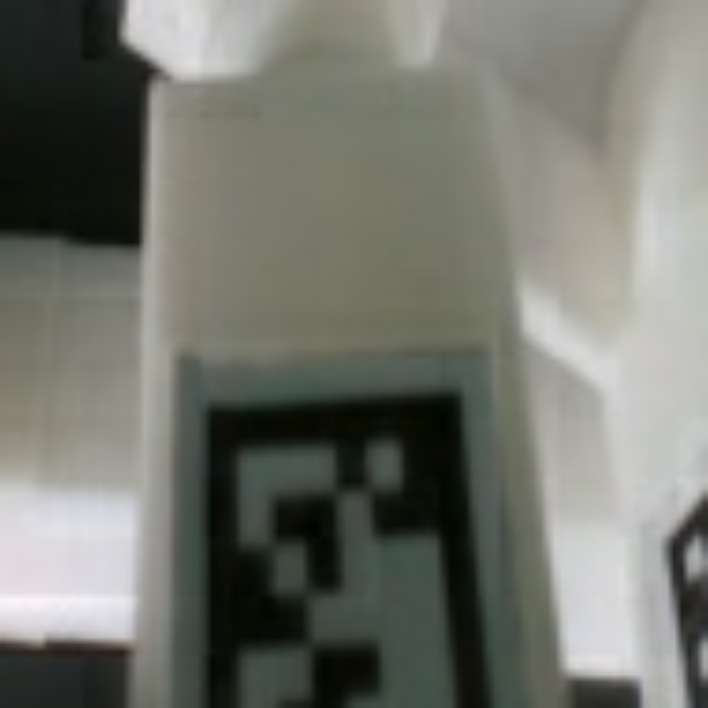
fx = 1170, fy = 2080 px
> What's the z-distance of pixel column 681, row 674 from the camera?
13.7 cm
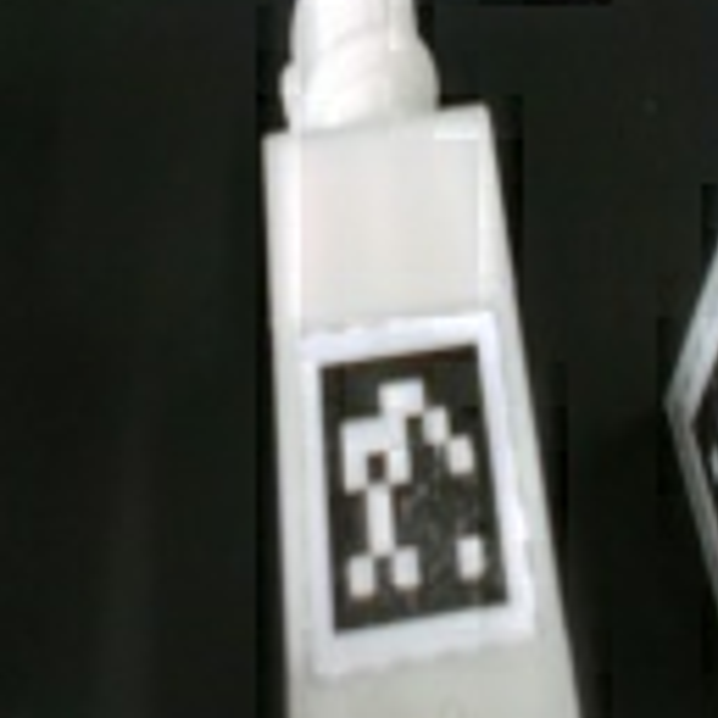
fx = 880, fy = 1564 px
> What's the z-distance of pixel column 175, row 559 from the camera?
13.0 cm
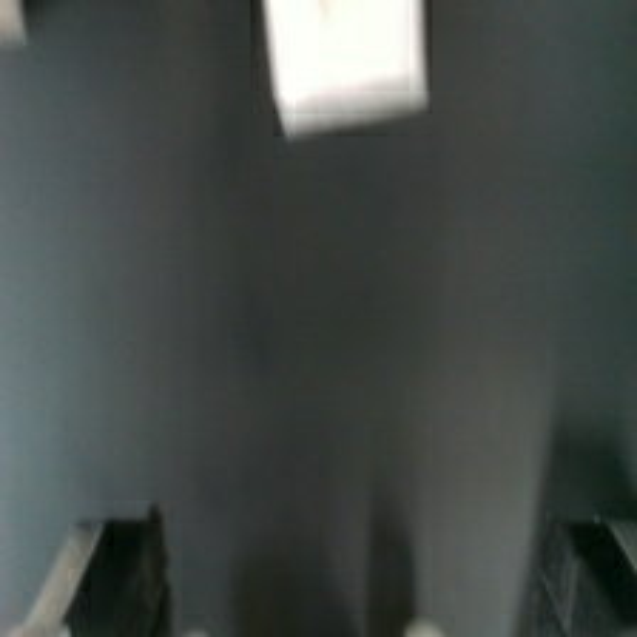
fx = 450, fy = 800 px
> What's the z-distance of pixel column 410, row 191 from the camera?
12.8 cm
